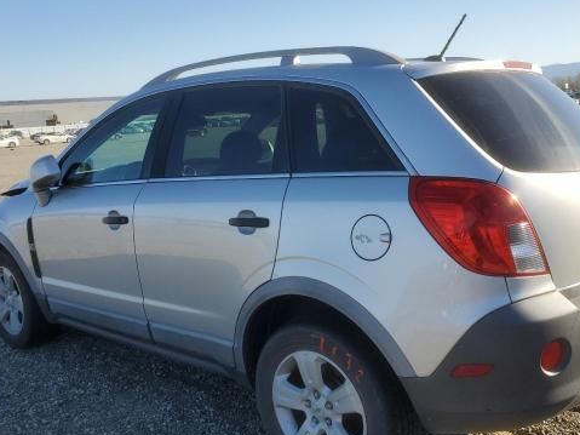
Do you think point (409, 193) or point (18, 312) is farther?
point (18, 312)

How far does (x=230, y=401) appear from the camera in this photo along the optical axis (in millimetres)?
3746

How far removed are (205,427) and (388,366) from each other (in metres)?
1.34

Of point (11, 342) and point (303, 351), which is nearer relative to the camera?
point (303, 351)

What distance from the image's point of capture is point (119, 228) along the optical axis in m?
3.64

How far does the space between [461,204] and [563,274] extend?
47 centimetres

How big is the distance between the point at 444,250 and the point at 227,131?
1.46 m

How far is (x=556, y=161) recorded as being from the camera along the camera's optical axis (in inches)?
99.7

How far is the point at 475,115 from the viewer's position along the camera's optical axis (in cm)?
253

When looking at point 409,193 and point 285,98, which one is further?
point 285,98

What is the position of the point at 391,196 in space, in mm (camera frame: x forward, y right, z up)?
(2434, 380, 77)

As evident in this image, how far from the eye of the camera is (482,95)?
8.70 feet

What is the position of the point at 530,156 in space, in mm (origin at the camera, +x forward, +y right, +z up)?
(2477, 922, 232)

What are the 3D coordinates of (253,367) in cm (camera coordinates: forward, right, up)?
(313, -17, -72)

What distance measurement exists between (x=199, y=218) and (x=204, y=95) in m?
0.73

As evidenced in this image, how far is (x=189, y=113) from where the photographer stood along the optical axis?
138 inches

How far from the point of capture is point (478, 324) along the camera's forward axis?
223 centimetres

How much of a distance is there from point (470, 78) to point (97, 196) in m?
2.24

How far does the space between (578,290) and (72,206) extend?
2924 millimetres

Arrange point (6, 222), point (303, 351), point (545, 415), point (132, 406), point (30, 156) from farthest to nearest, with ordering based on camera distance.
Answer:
point (30, 156) → point (6, 222) → point (132, 406) → point (303, 351) → point (545, 415)

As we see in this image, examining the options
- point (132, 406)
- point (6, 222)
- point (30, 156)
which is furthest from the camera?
point (30, 156)

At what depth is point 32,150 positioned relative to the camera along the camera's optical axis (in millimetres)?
57429

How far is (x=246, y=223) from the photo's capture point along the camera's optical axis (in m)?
2.92
